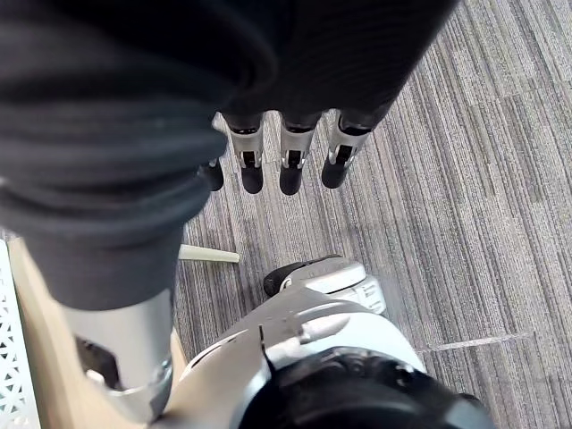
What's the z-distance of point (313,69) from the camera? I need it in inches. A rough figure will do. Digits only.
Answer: 3
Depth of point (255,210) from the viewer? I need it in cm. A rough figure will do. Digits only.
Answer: 66
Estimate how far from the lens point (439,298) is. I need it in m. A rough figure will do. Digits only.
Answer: 0.56
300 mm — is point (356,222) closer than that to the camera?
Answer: no
